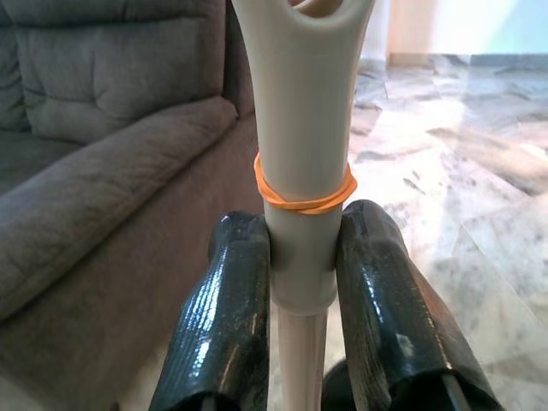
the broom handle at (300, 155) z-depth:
7.2 cm
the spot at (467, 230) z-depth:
117.5 cm
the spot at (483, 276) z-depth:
102.1 cm
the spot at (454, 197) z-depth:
132.2 cm
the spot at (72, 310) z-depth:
55.6 cm
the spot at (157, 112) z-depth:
86.3 cm
